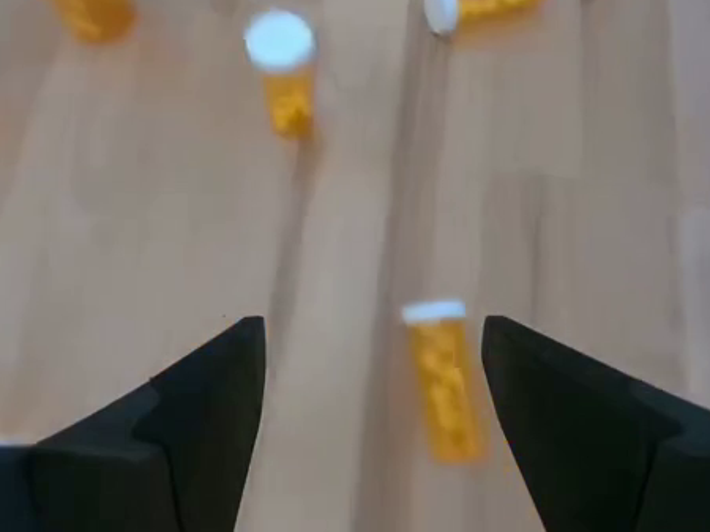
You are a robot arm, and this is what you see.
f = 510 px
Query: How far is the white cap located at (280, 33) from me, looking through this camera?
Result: 20.4 cm.
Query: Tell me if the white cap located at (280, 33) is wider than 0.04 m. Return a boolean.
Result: False
